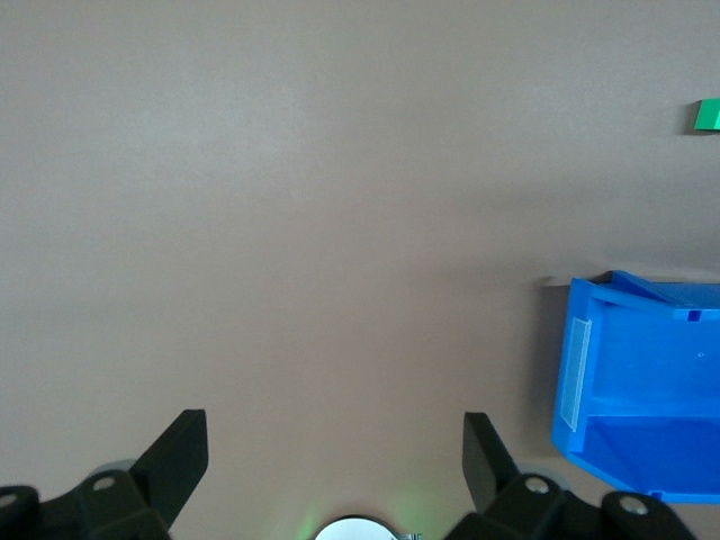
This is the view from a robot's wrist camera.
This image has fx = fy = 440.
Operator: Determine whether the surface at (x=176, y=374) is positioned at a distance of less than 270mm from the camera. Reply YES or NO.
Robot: NO
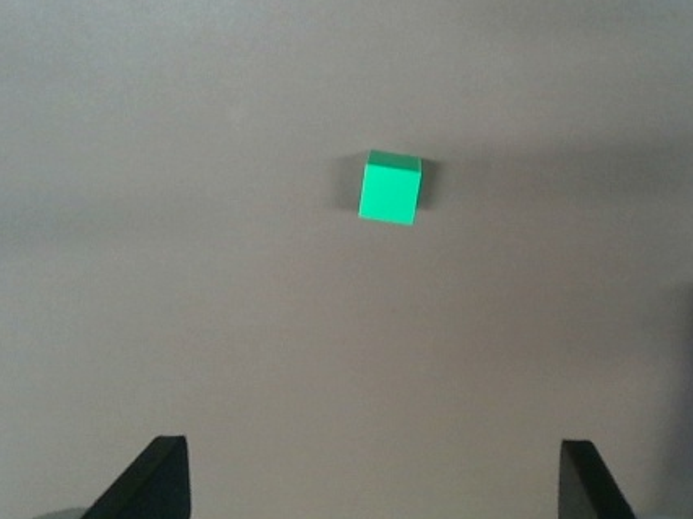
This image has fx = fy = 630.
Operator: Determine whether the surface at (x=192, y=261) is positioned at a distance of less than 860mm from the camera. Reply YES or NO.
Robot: YES
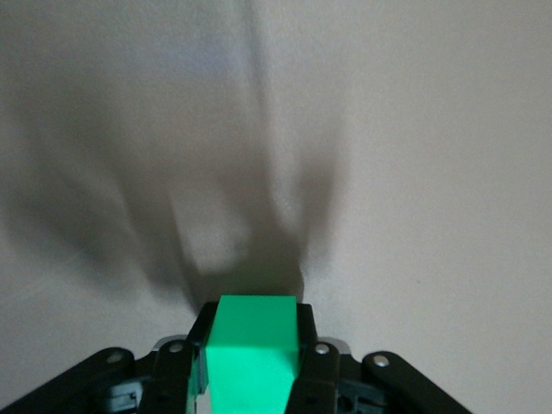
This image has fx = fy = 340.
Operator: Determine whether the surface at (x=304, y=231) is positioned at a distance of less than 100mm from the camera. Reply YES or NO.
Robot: NO
